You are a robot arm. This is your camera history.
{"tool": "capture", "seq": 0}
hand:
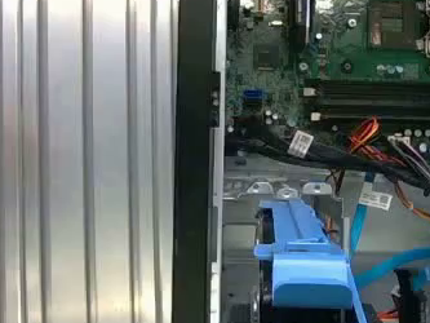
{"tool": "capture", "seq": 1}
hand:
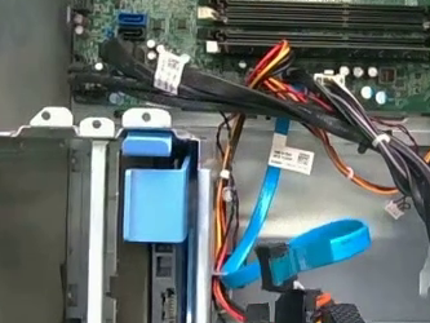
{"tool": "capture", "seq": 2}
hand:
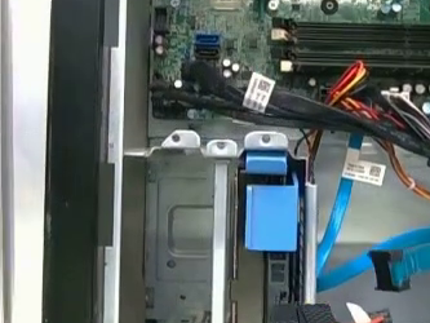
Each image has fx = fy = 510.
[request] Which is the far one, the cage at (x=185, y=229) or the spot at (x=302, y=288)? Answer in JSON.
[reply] {"estimate": "cage at (x=185, y=229)"}
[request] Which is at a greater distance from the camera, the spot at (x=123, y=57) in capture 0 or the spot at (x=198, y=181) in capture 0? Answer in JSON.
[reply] {"estimate": "spot at (x=123, y=57) in capture 0"}
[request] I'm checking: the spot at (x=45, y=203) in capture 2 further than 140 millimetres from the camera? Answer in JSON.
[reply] {"estimate": true}
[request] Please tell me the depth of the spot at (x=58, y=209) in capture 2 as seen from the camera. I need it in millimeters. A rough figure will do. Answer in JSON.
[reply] {"estimate_mm": 197}
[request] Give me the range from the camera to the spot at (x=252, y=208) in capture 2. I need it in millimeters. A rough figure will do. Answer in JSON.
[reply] {"estimate_mm": 208}
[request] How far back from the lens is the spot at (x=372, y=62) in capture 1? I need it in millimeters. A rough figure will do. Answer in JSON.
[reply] {"estimate_mm": 312}
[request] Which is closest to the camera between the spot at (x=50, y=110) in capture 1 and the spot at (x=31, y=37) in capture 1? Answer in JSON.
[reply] {"estimate": "spot at (x=50, y=110) in capture 1"}
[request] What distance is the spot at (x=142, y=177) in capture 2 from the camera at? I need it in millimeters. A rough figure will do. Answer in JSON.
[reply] {"estimate_mm": 356}
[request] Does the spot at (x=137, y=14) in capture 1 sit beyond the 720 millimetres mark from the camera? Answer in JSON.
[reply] {"estimate": false}
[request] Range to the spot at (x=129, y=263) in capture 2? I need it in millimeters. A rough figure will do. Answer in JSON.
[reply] {"estimate_mm": 318}
